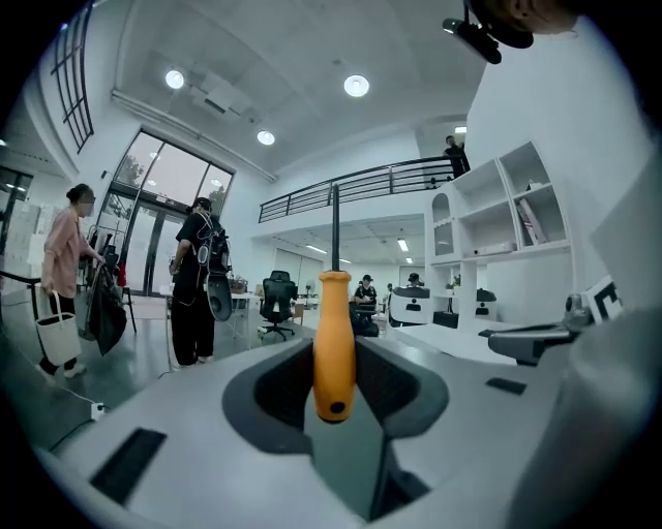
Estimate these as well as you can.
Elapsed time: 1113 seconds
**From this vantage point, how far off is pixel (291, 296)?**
About 8.1 feet

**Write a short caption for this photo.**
An orange-handled tool stands upright in a gripper in a busy indoor workspace.

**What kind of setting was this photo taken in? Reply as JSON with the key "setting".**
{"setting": "bright indoor office or workspace with a high ceiling and an upper level"}

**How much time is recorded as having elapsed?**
The recorded elapsed time is 1113 seconds.

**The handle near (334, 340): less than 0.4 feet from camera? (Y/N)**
Y

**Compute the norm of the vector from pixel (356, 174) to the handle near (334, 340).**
About 13.5 feet

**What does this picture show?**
A fisheye view from a gripper holding a tool with an orange handle upright, with several people in a bright, high-ceilinged room behind it.

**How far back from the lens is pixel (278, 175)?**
About 17.1 feet

